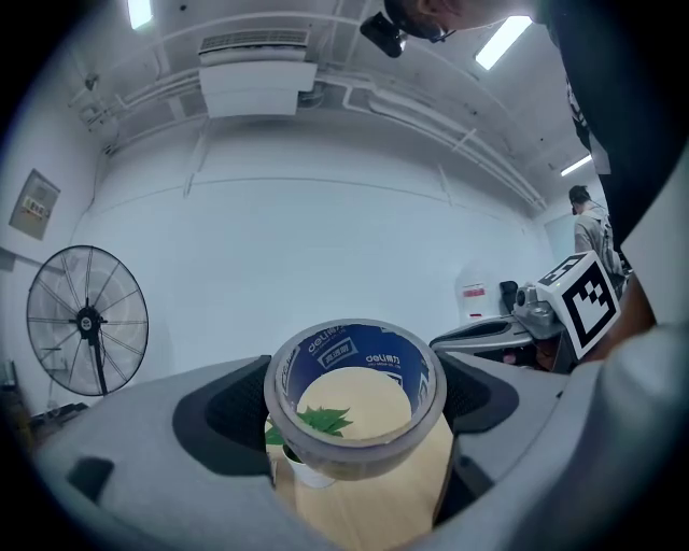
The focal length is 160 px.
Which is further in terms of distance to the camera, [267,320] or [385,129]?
[385,129]

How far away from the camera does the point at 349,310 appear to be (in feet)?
3.37

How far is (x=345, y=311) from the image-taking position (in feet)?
3.34

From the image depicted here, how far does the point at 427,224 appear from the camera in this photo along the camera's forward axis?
1425mm

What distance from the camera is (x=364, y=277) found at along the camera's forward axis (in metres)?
1.11

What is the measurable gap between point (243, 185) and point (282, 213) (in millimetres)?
417

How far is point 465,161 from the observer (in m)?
2.18

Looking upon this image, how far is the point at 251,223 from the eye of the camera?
0.98 m

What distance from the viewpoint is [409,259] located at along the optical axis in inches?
49.41

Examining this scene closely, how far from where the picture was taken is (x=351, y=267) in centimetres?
110.5

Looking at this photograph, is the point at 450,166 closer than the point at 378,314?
No

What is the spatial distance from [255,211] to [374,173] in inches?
43.79

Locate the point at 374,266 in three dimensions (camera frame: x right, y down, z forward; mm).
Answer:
(189, -63, 1153)

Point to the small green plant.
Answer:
[319,423]

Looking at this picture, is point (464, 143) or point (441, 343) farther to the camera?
point (464, 143)

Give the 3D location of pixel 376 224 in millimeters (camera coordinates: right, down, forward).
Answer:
(226, -405, 1251)

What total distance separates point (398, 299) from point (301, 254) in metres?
0.75

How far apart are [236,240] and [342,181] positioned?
95.8 cm
